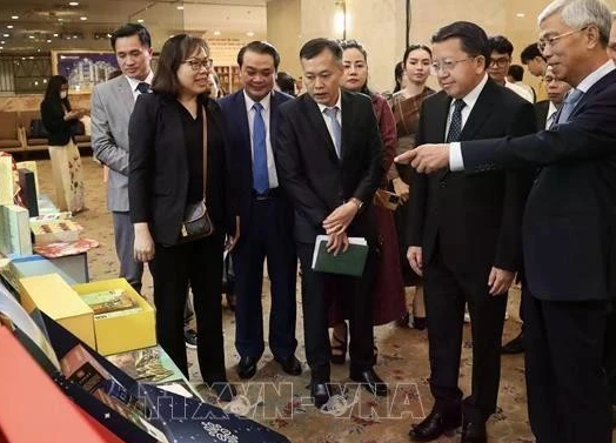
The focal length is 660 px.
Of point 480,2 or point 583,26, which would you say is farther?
point 480,2

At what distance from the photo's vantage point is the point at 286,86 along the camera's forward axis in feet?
16.6

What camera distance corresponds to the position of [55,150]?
706 centimetres

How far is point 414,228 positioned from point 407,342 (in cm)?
128

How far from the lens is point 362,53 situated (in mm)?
3477

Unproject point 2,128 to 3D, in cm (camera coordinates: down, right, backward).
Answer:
(-187, -613, -1297)

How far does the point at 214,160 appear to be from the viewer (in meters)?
2.61

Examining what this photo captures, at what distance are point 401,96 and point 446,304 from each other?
5.53 ft

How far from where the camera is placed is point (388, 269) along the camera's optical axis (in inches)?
129

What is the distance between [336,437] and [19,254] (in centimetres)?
140

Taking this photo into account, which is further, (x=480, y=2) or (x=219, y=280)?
(x=480, y=2)

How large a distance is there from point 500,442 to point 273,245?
4.14ft

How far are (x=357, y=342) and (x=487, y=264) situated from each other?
0.84 metres

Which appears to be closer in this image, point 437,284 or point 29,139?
point 437,284

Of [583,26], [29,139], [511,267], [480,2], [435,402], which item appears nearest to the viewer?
[583,26]

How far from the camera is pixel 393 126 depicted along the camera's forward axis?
328cm

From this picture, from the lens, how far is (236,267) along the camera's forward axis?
310 cm

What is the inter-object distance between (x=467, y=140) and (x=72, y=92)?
1316cm

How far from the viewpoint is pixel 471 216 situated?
2.30 meters

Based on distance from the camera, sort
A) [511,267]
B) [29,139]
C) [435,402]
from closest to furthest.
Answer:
[511,267]
[435,402]
[29,139]

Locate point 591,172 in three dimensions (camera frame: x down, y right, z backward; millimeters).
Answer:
(-140, 806, -1898)

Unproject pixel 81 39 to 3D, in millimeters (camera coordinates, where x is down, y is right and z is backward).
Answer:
(-4007, -4976, -14274)

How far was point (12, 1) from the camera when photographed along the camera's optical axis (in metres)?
13.5
